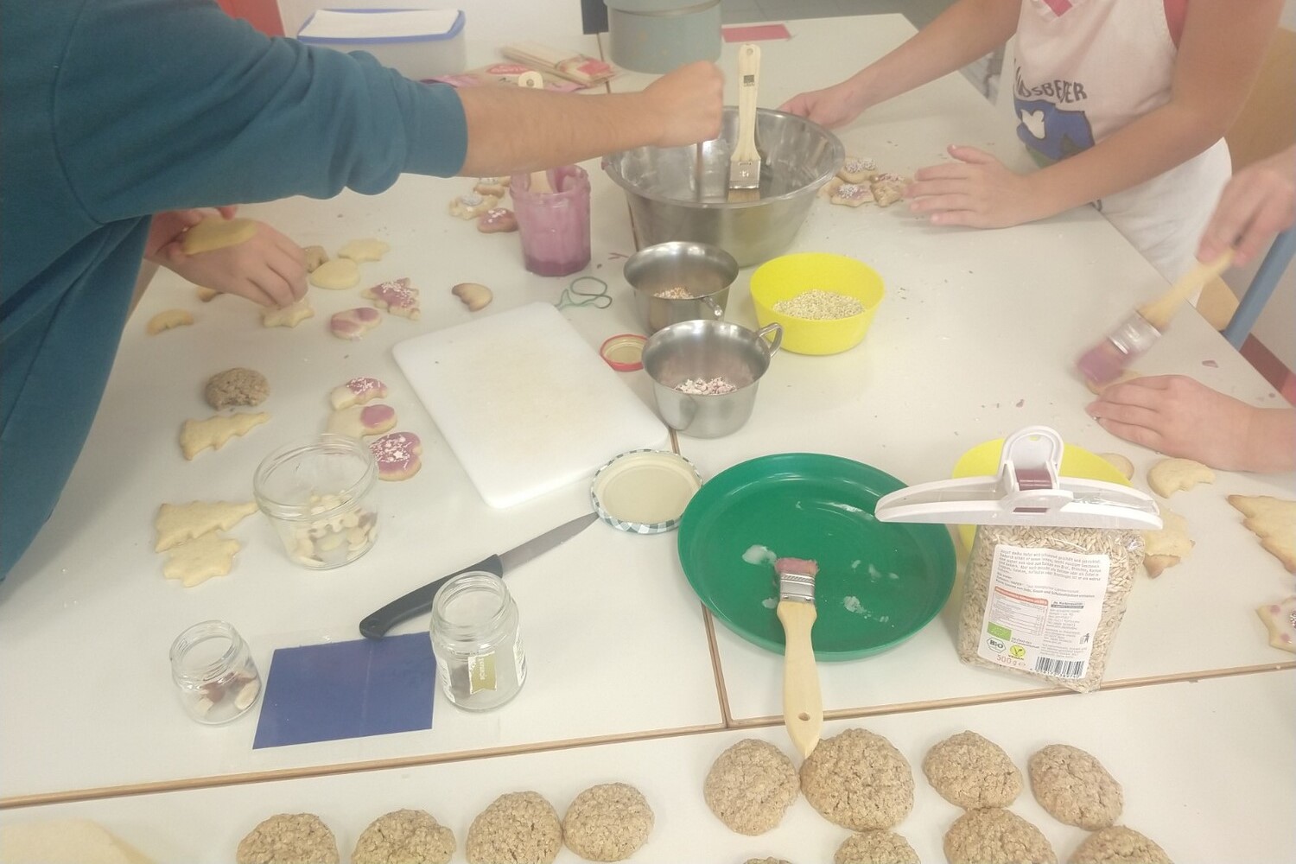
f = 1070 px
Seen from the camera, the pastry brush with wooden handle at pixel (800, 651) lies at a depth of 77 centimeters.
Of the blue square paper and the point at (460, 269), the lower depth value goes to the blue square paper.
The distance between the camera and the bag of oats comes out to 72 centimeters.
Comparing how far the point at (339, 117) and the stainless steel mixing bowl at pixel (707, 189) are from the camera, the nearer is the point at (339, 117).
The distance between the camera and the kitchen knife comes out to 87 centimeters.
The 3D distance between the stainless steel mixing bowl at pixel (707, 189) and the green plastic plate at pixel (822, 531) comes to 58 centimeters.
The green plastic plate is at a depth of 90 centimeters.
